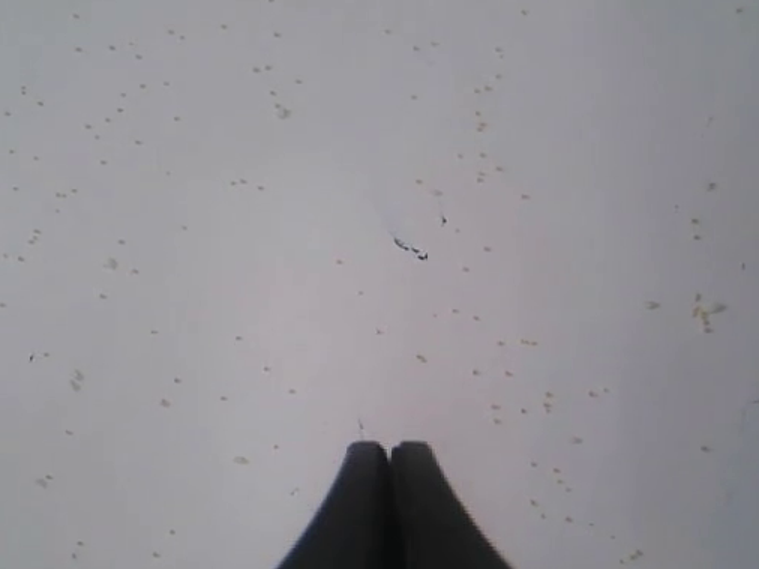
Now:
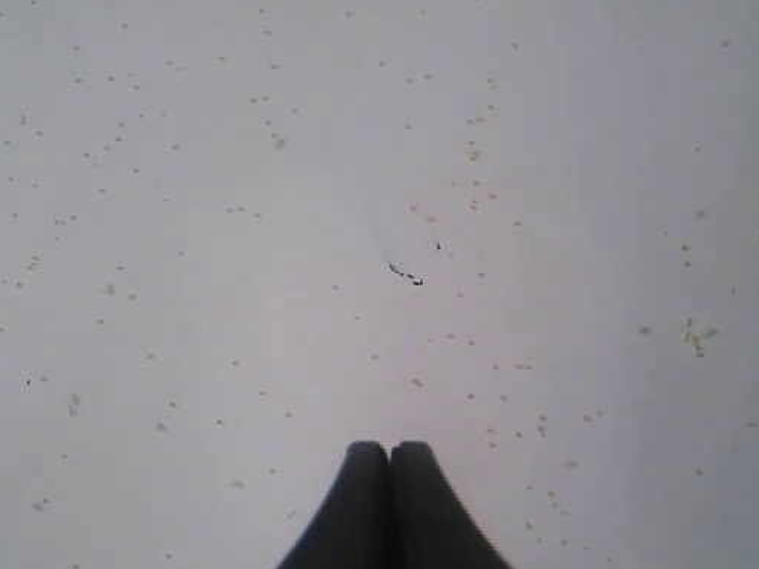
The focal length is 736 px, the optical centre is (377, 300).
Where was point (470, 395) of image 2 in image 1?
[475, 371]
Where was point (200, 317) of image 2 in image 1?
[202, 292]
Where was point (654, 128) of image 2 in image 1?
[665, 99]
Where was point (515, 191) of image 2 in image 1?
[522, 164]
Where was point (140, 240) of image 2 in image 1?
[141, 215]
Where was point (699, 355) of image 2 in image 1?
[708, 331]
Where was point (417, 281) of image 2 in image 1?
[422, 255]
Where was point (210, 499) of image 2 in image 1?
[213, 474]
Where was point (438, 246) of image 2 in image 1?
[444, 220]
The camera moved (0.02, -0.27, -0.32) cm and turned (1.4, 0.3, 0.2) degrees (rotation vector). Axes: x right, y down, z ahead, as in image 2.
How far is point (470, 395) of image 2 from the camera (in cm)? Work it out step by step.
Same point in image 1: (475, 371)
Lens distortion: small
Corrected for the turn = (475, 371) rotated by (-1.4, -0.3, -0.2) degrees = (472, 389)
Parallax in y = 389 - 395 = -6 px, too small to triangulate
Depth ~ 27.4 cm
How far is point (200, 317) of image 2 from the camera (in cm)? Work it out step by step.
Same point in image 1: (202, 292)
Lens distortion: small
Corrected for the turn = (202, 292) rotated by (-1.4, -0.3, -0.2) degrees = (198, 311)
Parallax in y = 311 - 317 = -6 px, too small to triangulate
Depth ~ 30.0 cm
